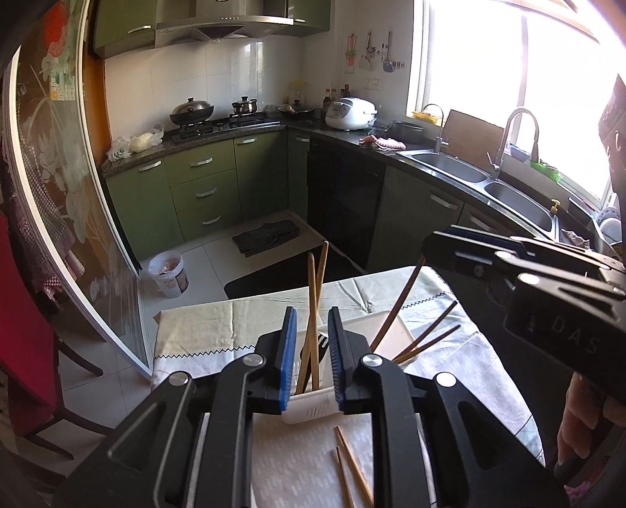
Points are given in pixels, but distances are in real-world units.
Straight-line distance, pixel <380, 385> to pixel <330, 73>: 214.3 cm.
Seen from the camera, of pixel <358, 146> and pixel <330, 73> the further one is pixel <330, 73>.
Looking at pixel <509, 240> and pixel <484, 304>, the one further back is pixel <484, 304>.
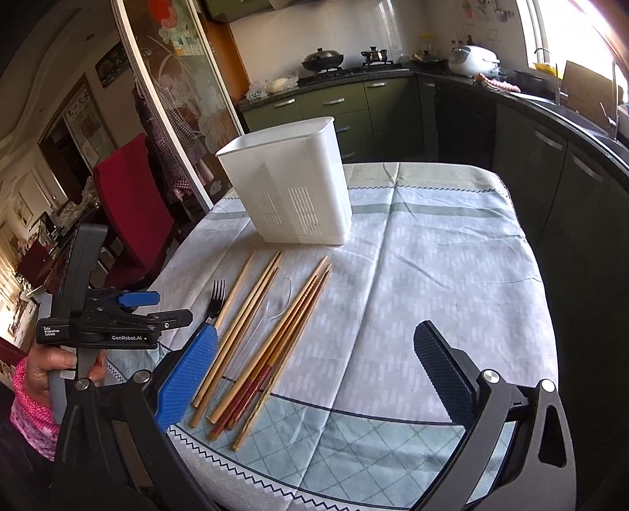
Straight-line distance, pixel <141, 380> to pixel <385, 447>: 18.5 cm.
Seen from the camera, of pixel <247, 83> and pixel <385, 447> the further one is pixel <247, 83>.
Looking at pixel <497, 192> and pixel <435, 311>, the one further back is pixel <497, 192>.
